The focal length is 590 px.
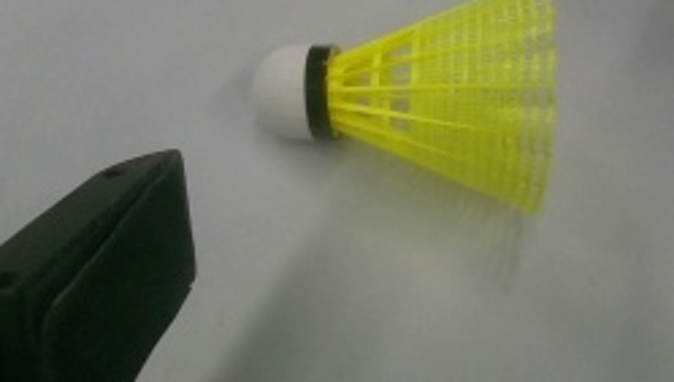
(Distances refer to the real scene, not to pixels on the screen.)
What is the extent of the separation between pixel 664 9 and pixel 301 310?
19.3 centimetres

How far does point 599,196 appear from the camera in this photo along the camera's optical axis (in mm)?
180

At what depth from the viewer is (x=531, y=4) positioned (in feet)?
0.445

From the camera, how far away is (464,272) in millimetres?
163

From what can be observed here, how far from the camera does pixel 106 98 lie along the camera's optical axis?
17.2 centimetres

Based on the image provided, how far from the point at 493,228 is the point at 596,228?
0.034 m

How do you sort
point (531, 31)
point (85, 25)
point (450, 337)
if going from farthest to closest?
1. point (85, 25)
2. point (450, 337)
3. point (531, 31)

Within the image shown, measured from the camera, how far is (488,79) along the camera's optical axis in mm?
135

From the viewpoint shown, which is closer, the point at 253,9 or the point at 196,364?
the point at 196,364

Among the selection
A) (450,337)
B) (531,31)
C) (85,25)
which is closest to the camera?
(531,31)

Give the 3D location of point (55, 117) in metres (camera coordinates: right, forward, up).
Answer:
(-0.076, 0.167, 0.020)

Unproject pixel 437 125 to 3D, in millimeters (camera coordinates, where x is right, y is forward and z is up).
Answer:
(25, 143, 16)

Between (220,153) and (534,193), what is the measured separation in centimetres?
8.7

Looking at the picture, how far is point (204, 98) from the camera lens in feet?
0.578

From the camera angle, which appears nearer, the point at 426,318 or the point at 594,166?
the point at 426,318

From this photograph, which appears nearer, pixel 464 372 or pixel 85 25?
pixel 464 372

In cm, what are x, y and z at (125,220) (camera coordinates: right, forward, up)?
(-2.6, 7.6, -0.3)

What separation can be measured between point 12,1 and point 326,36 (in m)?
0.095

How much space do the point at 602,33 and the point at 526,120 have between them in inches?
4.33

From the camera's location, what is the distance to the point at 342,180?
170 mm

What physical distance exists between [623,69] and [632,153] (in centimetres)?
3.8

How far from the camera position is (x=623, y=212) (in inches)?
7.01

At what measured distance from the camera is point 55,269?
0.214ft
